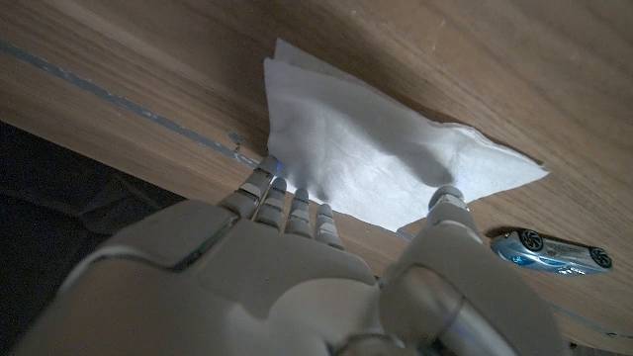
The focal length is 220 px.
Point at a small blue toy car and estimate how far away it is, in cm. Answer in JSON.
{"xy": [549, 250], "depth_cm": 15.9}
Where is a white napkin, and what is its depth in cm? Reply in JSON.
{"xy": [366, 138], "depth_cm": 11.9}
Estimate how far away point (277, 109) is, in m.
0.120
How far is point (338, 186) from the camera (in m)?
0.169
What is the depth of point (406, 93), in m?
0.100
